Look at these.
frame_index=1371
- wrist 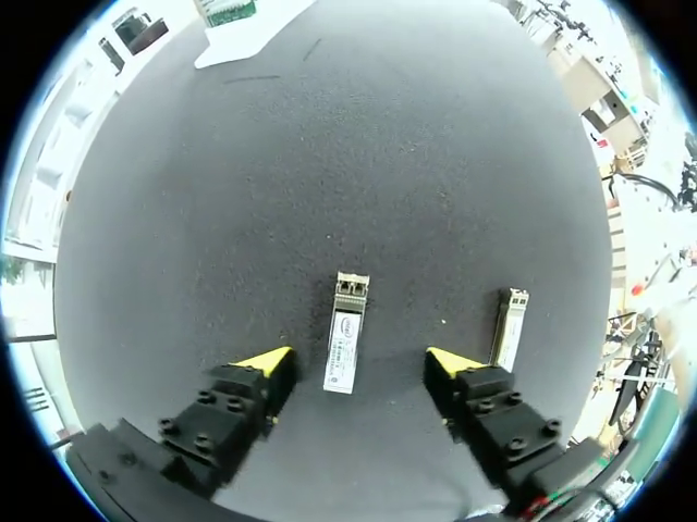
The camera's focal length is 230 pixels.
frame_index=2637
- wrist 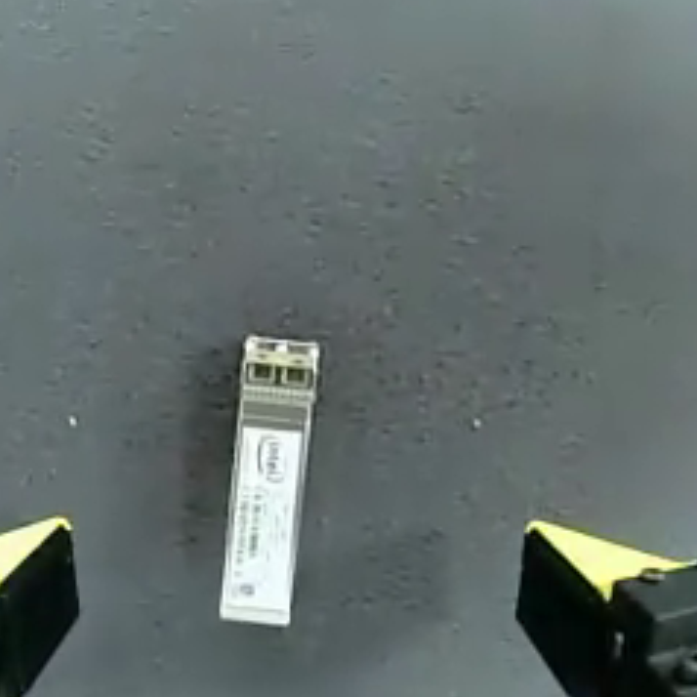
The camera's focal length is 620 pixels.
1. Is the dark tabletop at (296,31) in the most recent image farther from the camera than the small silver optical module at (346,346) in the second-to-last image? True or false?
true
